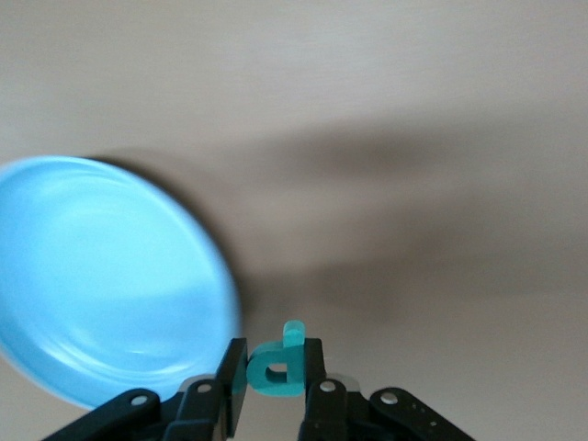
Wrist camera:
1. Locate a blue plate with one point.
column 102, row 275
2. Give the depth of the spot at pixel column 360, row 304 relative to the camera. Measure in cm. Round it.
Roughly 23 cm
